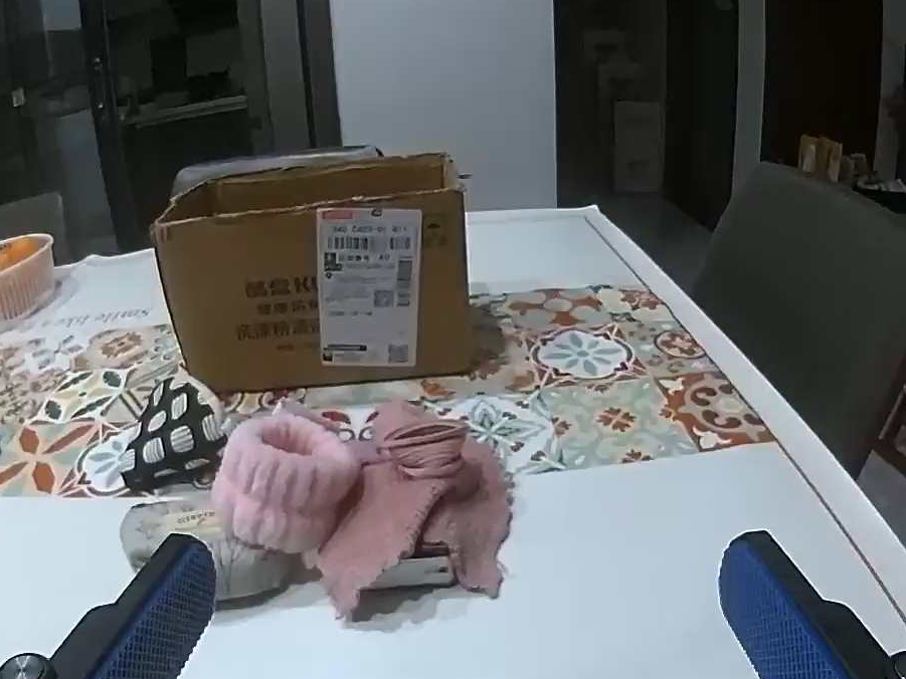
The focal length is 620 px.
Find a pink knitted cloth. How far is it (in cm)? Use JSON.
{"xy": [286, 473], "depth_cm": 28.9}
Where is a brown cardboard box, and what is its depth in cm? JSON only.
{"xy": [235, 242], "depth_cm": 42.1}
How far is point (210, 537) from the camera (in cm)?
30.0
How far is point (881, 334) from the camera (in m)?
0.406
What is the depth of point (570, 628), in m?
0.281
